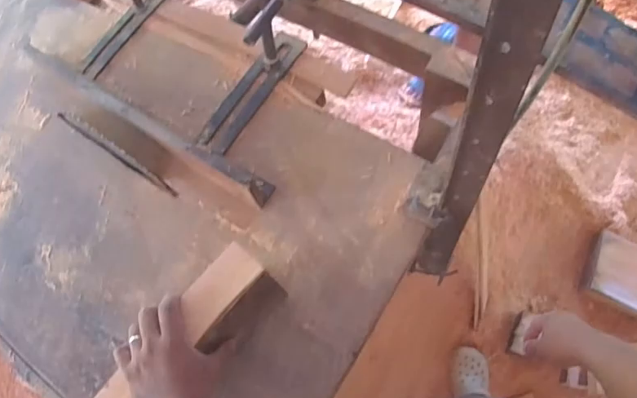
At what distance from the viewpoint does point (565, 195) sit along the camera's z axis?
1.405 metres

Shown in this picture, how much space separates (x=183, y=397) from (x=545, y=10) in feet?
1.592

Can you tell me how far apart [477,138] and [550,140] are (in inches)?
45.66

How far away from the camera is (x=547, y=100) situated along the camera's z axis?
5.061ft

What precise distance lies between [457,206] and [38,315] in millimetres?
685

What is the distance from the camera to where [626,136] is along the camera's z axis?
1.504 meters

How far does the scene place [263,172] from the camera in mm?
768

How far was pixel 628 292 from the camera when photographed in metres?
1.307

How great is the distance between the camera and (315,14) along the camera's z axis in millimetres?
1021

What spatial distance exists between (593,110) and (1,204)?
1739 mm

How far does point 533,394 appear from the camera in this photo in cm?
132.3

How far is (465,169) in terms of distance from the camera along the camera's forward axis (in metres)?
0.549

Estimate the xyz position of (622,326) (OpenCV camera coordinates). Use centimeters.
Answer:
(102.0, 43.5, 143.1)

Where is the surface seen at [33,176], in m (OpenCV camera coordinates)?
(-0.530, -0.044, 0.817)

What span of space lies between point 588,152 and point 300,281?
49.49 inches

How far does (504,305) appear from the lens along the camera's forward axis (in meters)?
1.346

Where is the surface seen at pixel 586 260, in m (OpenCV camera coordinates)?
(0.844, 0.192, 1.420)
